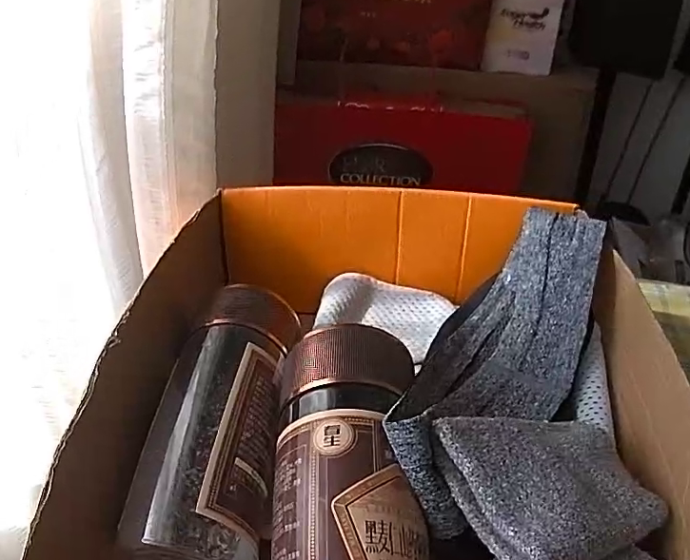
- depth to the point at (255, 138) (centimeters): 52.2
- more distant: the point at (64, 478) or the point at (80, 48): point at (80, 48)
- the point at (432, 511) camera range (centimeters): 20.8
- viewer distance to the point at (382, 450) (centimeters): 21.8
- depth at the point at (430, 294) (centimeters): 37.9
